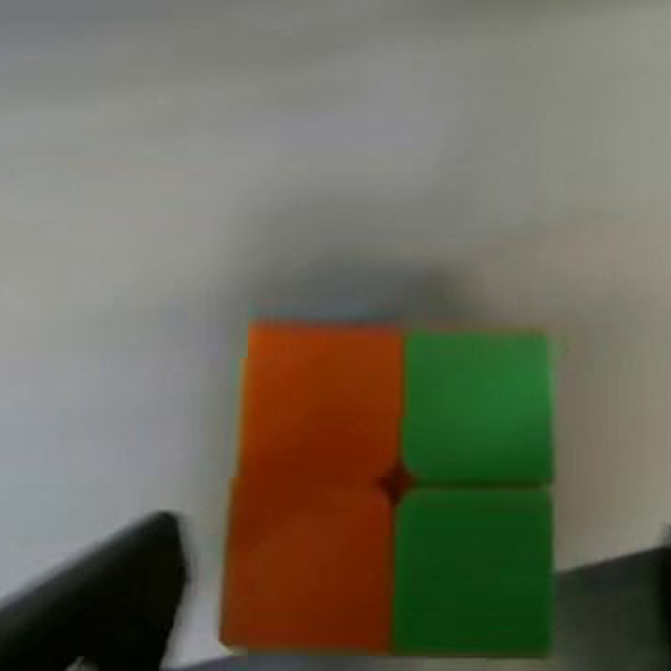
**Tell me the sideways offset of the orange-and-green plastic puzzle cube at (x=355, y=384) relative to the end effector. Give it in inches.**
0.6 inches to the left.

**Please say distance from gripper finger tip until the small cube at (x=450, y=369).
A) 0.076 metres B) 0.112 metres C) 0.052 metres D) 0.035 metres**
D)

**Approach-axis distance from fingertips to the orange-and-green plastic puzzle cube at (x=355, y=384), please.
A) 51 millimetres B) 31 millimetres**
B)

